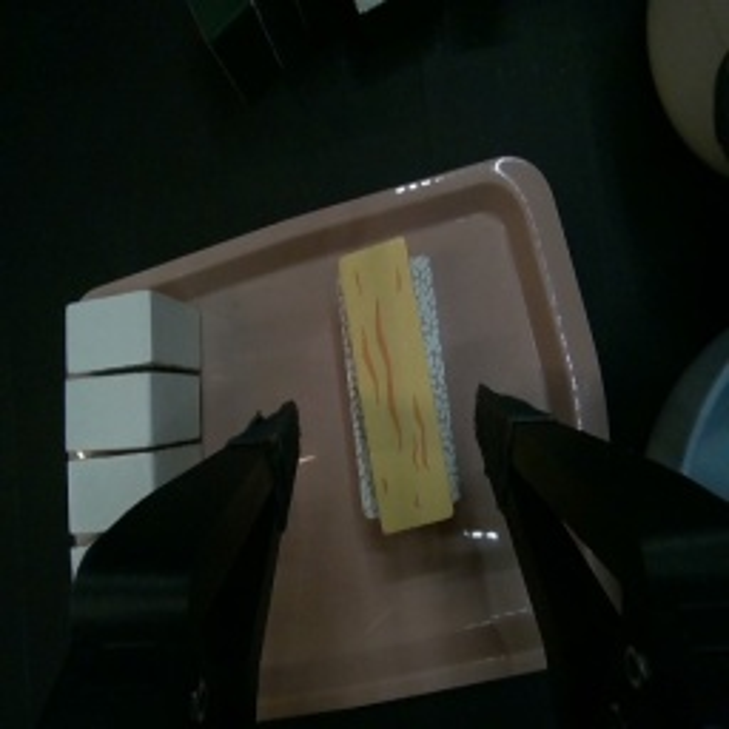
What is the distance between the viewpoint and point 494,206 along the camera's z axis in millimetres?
170

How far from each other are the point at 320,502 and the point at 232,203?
99 mm

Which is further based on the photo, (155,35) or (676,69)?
(155,35)

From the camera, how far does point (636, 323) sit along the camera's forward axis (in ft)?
0.538

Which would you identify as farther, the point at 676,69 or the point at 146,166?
the point at 146,166

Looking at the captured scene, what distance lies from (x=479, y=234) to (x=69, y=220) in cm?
17.7

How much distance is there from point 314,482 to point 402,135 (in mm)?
110

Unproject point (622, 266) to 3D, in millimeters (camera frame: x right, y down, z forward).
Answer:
(95, -27, 166)

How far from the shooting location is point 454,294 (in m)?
0.172

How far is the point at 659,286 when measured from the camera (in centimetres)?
16.4

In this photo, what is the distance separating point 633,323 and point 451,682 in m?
0.118

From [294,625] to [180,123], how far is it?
164mm

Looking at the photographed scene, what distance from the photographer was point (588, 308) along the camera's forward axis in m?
0.167

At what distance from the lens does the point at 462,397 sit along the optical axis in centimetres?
16.9

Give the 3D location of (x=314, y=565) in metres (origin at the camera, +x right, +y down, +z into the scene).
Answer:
(-0.020, 0.059, 0.172)

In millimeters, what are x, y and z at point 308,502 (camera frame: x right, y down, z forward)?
(-23, 41, 174)

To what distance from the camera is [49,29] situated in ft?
0.669

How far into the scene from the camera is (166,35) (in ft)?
0.646

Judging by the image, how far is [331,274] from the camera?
0.178 meters

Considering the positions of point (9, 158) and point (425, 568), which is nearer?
point (425, 568)
